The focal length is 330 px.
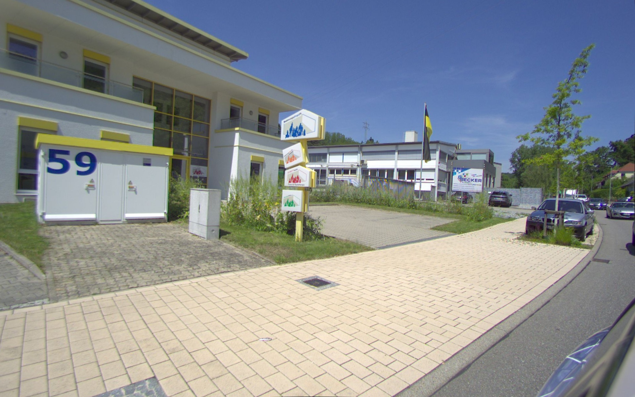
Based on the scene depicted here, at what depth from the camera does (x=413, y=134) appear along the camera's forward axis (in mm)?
55070

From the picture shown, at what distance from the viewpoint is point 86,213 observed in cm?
832

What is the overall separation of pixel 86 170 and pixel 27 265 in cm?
390

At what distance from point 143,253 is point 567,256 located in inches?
371

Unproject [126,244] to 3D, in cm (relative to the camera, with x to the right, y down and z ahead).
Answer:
(-377, 96, 662)

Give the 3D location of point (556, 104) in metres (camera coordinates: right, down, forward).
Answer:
(7.93, -2.84, 10.72)

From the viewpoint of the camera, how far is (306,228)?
27.4ft

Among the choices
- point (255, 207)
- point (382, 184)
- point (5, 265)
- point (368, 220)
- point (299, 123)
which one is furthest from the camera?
point (382, 184)

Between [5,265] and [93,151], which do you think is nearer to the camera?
[5,265]

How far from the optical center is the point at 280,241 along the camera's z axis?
765 cm

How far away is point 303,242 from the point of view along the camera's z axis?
7588mm

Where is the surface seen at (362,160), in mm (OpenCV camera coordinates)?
(6481, -4267, 43011)

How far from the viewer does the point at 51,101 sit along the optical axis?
11866 mm

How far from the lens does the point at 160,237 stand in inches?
295

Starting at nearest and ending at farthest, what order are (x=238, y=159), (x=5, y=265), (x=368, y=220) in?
(x=5, y=265) < (x=368, y=220) < (x=238, y=159)

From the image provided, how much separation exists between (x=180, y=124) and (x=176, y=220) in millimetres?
14336

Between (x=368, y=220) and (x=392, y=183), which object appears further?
(x=392, y=183)

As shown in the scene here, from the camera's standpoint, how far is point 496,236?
10.9 m

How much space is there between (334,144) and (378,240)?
1465 inches

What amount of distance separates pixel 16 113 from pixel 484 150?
145ft

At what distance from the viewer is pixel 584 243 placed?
10.1 metres

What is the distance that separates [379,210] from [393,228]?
302 inches

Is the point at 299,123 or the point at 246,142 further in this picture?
the point at 246,142
